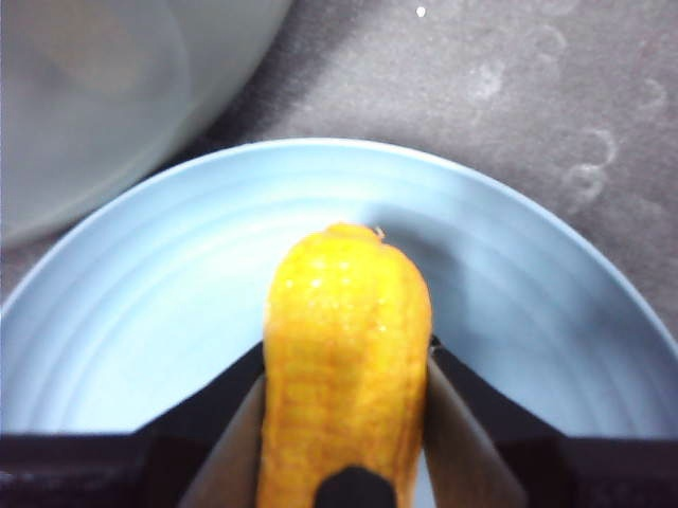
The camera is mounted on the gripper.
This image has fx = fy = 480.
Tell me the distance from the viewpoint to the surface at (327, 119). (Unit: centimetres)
about 16.8 cm
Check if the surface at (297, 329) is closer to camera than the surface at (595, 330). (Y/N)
Y
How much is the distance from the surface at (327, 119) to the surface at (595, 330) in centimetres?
about 10.7 cm
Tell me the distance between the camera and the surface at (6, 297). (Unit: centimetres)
about 17.3 cm
